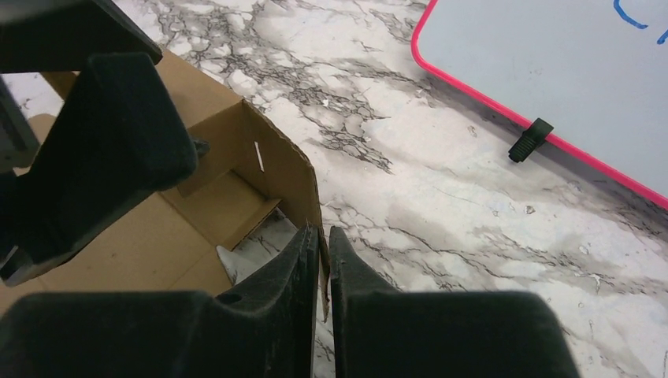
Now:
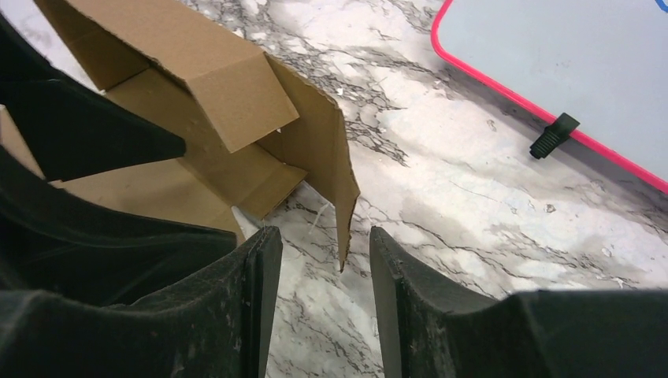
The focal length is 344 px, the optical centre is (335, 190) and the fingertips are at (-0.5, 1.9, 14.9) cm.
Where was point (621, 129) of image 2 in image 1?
[592, 132]
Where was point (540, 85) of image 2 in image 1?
[516, 92]
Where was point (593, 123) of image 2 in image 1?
[566, 127]
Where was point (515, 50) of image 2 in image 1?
[491, 60]
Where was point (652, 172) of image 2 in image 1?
[622, 171]
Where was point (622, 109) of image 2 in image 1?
[592, 113]
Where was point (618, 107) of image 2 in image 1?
[589, 111]
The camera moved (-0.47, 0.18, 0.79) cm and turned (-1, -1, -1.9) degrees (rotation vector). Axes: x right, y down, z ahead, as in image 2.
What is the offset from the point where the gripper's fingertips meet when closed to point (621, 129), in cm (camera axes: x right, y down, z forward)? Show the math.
Match in image 1: (592, 132)
Lens distortion: small
With the camera's turn undone = (592, 132) rotated by (1, 1, 1.9) degrees = (604, 134)
Parallax in x = 604 - 621 = -17 px
Pixels from centre = 604 - 335 = 269 px
Depth = (focal length * move right - pixels from centre * move ahead) / parallax = (344 * (-0.47) - 269 * 0.79) / (-17) = (-161.68 - 212.51) / (-17) = -374.19 / (-17) = 22.0 cm
Right of the camera ≈ 18.5 cm
Down from the camera ≈ -4.0 cm
From the fingertips = (right, down, depth) - fingertips = (18.5, -4.0, 22.0) - (-0.5, 1.9, 14.9) = (19.0, -5.9, 7.1) cm
Would the fingertips close on that exact spot? no
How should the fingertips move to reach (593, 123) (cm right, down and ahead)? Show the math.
Match in image 1: (566, 127)
Lens distortion: small
With the camera's turn undone = (566, 127) rotated by (1, 1, 1.9) degrees = (578, 128)
Parallax in x = 578 - 593 = -15 px
Pixels from centre = 578 - 335 = 243 px
Depth = (focal length * move right - pixels from centre * move ahead) / parallax = (344 * (-0.47) - 243 * 0.79) / (-15) = (-161.68 - 191.97) / (-15) = -353.65 / (-15) = 23.6 cm
Right of the camera ≈ 18.0 cm
Down from the camera ≈ -4.7 cm
From the fingertips = (right, down, depth) - fingertips = (18.0, -4.7, 23.6) - (-0.5, 1.9, 14.9) = (18.5, -6.6, 8.7) cm
Would the fingertips close on that exact spot? no
